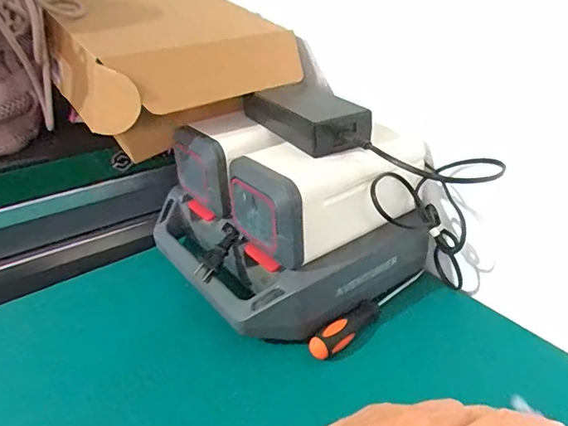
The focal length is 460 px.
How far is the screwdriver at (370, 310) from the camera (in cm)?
49.0
